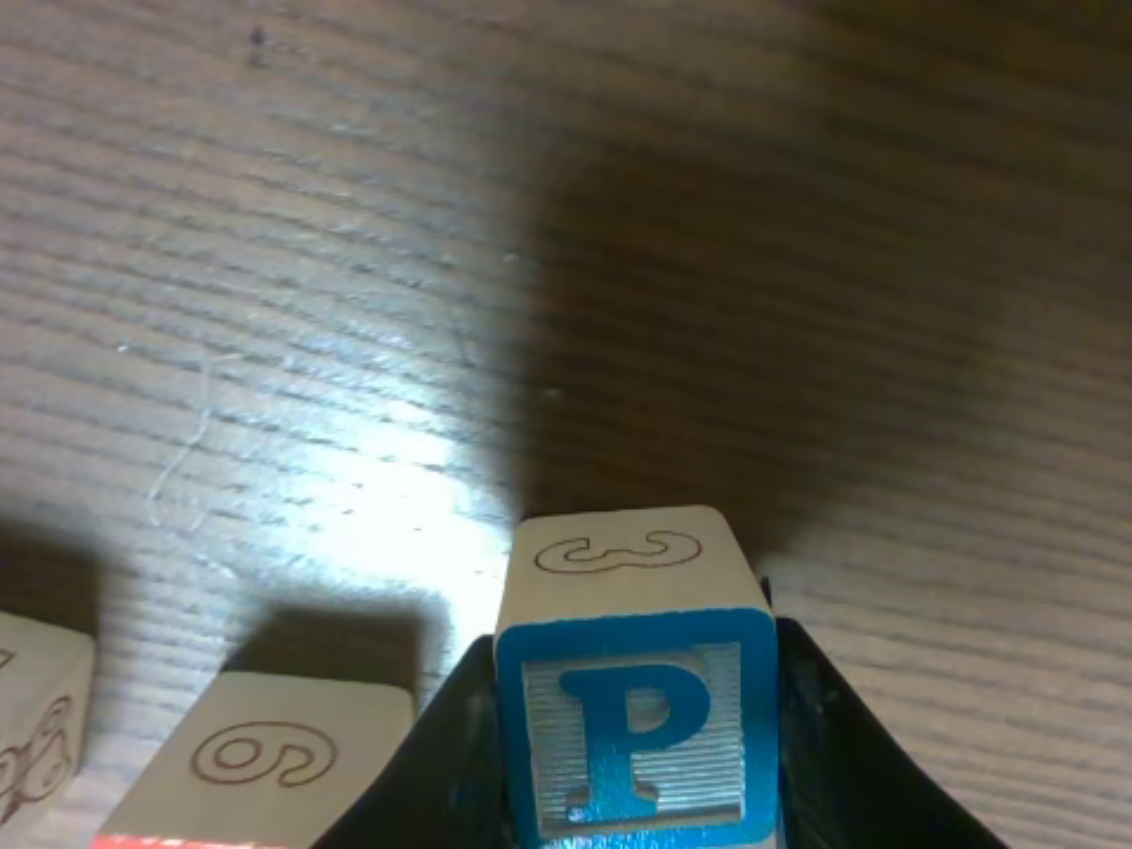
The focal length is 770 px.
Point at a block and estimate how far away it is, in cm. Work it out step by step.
Pixel: (635, 628)
Opposite edges: (498, 676), (774, 676)
Span in the image = 774 - 498 = 276 px
Real span: about 2.8 cm
Distance from the camera = focal length * real span / span in the image = 770 * 2.8 / 276 = 7.8 cm
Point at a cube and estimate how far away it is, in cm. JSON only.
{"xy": [274, 755], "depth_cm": 9.9}
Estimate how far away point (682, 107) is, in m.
0.091
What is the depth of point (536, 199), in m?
0.094
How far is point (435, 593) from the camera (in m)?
0.111
